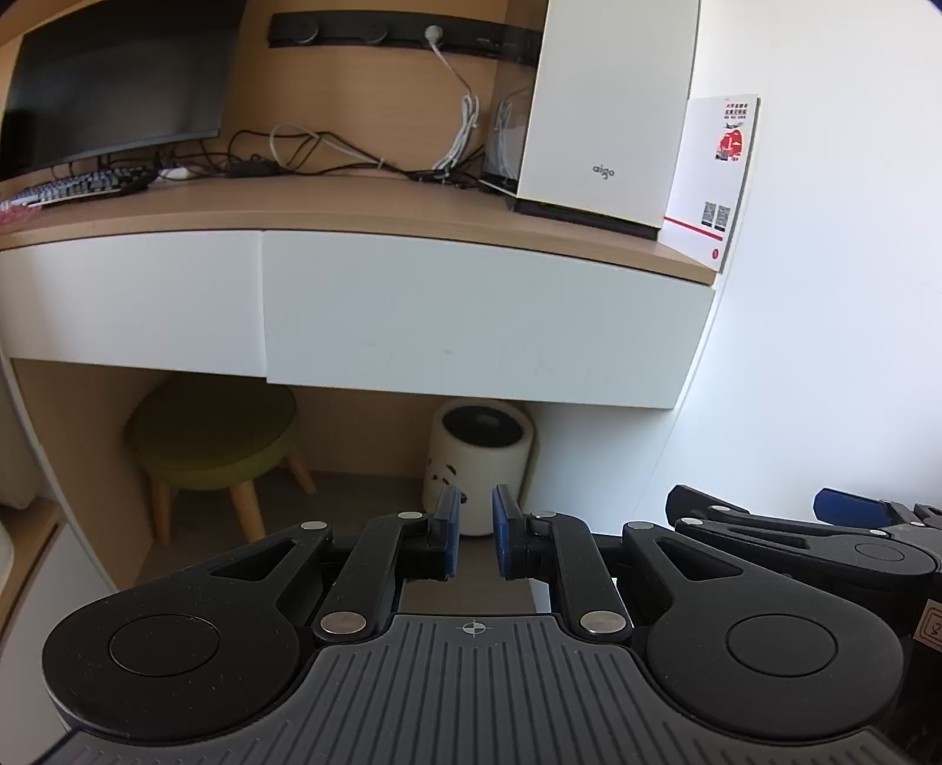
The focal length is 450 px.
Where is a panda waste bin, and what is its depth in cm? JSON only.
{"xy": [477, 459], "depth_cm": 94.5}
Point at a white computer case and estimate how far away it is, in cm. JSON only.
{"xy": [606, 106], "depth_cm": 44.5}
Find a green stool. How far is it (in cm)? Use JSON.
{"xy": [212, 435], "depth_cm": 78.3}
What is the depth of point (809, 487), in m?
0.321
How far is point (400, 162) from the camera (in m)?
0.811
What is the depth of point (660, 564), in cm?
7.8
